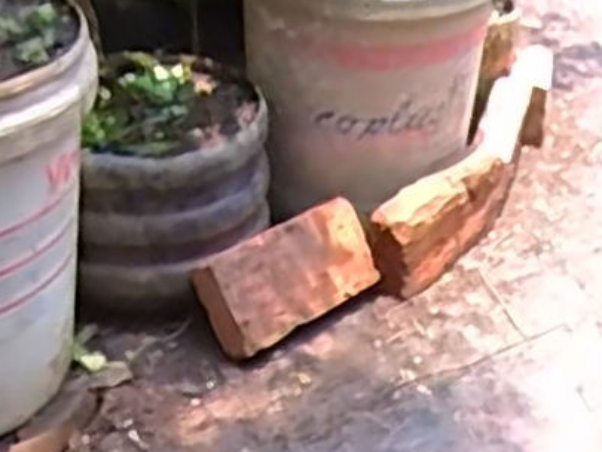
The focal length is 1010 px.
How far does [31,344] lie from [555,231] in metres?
0.677

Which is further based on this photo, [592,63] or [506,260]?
[592,63]

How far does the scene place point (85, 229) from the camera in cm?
102.1

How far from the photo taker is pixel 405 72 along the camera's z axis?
109.8 centimetres

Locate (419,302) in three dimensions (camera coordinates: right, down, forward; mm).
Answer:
(136, 87, 1152)

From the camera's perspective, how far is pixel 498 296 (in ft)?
3.840

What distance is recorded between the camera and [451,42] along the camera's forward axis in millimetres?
1093

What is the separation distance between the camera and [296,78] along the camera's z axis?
1127 mm

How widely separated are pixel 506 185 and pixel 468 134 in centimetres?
13.7

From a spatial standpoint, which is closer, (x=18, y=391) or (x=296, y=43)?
(x=18, y=391)

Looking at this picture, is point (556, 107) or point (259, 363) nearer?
point (259, 363)

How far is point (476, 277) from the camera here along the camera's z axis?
1196mm

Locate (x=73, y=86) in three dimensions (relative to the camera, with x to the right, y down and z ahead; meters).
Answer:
(-0.182, -0.112, 0.813)

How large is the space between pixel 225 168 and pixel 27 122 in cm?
29.0

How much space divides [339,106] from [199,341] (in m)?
0.297

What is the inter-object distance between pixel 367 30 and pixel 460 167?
22.9 centimetres

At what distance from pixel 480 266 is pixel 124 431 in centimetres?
47.6

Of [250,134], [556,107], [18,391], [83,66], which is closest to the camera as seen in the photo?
[83,66]

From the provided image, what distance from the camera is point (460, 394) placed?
40.54 inches

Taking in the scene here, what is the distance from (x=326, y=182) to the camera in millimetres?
1189

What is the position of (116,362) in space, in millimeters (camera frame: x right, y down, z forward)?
(-187, 138, 1040)

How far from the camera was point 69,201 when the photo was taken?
2.925 feet

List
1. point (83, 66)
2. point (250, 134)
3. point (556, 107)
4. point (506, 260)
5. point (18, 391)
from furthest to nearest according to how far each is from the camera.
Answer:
1. point (556, 107)
2. point (506, 260)
3. point (250, 134)
4. point (18, 391)
5. point (83, 66)
